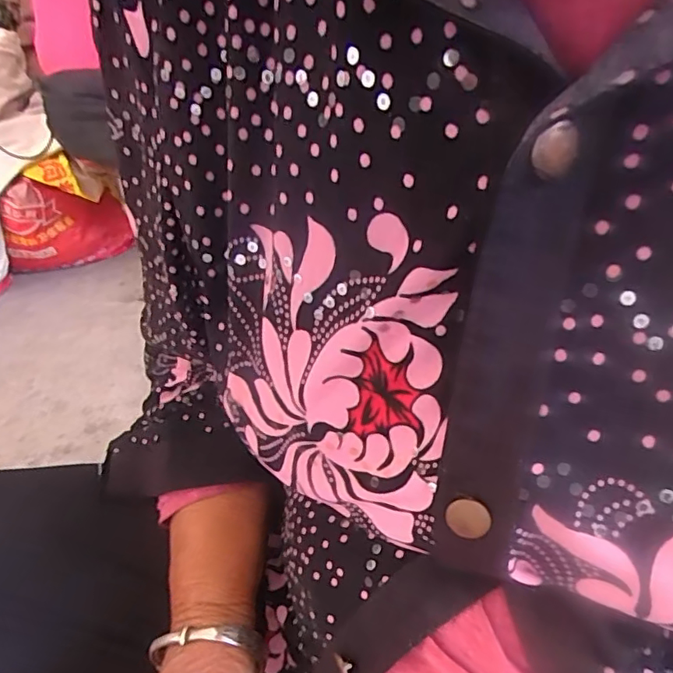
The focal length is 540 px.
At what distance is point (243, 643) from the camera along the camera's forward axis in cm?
25.1

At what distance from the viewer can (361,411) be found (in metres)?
0.176

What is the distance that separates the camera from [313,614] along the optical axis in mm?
225

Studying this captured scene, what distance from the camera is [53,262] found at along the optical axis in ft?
4.620

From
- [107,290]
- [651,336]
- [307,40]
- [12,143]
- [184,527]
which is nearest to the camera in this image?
[651,336]

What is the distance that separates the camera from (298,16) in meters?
0.159

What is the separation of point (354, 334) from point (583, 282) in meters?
0.066

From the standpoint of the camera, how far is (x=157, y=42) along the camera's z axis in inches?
7.73

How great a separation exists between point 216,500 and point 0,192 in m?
1.238

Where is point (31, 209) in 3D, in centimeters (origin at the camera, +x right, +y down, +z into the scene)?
(-66.1, -26.4, 128.4)

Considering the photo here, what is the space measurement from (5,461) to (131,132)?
2.809 ft

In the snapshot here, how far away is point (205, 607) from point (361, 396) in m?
0.156

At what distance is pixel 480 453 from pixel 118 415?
958mm

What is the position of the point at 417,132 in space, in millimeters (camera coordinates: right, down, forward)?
(21, -50, 143)

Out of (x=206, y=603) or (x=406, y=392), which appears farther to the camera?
(x=206, y=603)

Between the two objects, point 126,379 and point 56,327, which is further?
point 56,327

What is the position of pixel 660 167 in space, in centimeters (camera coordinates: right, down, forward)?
(7.3, -3.7, 12.2)

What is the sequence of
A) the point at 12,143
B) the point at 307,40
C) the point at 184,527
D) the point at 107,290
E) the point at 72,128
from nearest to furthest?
1. the point at 307,40
2. the point at 184,527
3. the point at 72,128
4. the point at 12,143
5. the point at 107,290

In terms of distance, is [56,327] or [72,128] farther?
[56,327]

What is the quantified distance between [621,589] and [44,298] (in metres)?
1.432

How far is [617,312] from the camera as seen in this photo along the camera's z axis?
5.20 inches

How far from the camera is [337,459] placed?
0.187 meters

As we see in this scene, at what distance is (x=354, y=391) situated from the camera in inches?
6.90
